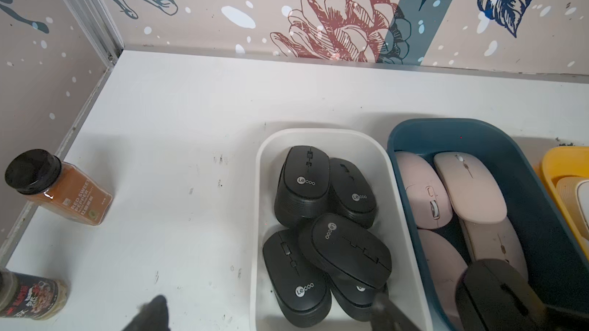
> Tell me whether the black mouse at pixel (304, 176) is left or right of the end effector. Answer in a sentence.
In the photo, the black mouse at pixel (304, 176) is found to the right of the gripper.
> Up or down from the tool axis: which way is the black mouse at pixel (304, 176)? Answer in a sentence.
In gripper coordinates, the vertical direction toward the black mouse at pixel (304, 176) is down.
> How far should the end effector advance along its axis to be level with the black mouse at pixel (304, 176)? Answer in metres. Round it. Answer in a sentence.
The along-axis distance from the fingertips to the black mouse at pixel (304, 176) works out to 0.18 m.
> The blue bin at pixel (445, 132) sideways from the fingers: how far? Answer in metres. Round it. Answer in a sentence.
Centering the tool tip on the blue bin at pixel (445, 132) calls for a sideways translation of 0.24 m right.
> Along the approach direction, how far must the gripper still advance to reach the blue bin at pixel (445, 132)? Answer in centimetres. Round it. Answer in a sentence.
In the gripper's forward direction, the gap from the tips to the blue bin at pixel (445, 132) measures 26 cm.
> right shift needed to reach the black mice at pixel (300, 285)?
yes
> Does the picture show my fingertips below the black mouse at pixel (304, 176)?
Yes.
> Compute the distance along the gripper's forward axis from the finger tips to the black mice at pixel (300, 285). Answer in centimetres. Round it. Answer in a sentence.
Looking down the gripper's axis, the fingertips are behind the black mice at pixel (300, 285) by 12 cm.
